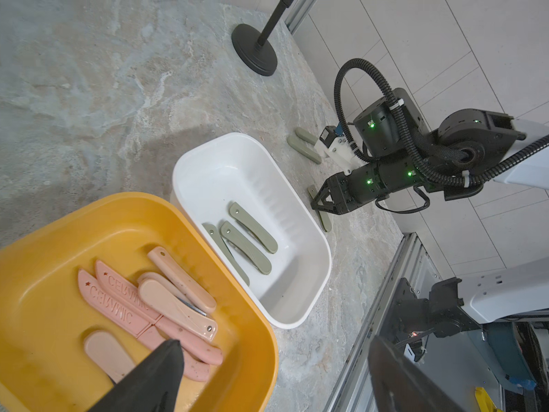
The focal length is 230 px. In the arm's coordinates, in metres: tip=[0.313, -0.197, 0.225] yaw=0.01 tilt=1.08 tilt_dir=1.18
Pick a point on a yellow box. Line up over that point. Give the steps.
Yellow box: at (26, 319)
Going straight down, the gripper lands at: (164, 342)
Gap right in the image ~ -0.113 m
Gap up in the image ~ 0.016 m
Image right, in the arm's axes = (cos(yaw), sin(yaw)) = (cos(0.01), sin(0.01)) = (1.000, 0.010)
Image up, in the arm's axes = (-sin(yaw), cos(yaw)) = (-0.010, 1.000)
Move = gap right * image right + gap up * image up = -0.113 * (1.000, 0.010) + 0.016 * (-0.010, 1.000) = (-0.113, 0.015) m
New position = tip + move = (0.313, -0.197) + (-0.113, 0.015) = (0.200, -0.182) m
Length of the move = sqrt((-0.113)**2 + 0.015**2) = 0.114 m
Lined up before moving (within 0.02 m)? 0.114 >= 0.02, so no
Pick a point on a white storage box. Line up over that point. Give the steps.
White storage box: at (228, 170)
Going straight down, the gripper lands at: (164, 342)
Gap right in the image ~ 0.045 m
Gap up in the image ~ 0.225 m
Image right, in the arm's axes = (cos(yaw), sin(yaw)) = (cos(0.01), sin(0.01)) = (1.000, 0.010)
Image up, in the arm's axes = (-sin(yaw), cos(yaw)) = (-0.010, 1.000)
Move = gap right * image right + gap up * image up = 0.045 * (1.000, 0.010) + 0.225 * (-0.010, 1.000) = (0.043, 0.225) m
New position = tip + move = (0.313, -0.197) + (0.043, 0.225) = (0.356, 0.028) m
Length of the move = sqrt(0.043**2 + 0.225**2) = 0.229 m
Lined up before moving (within 0.02 m)? 0.229 >= 0.02, so no
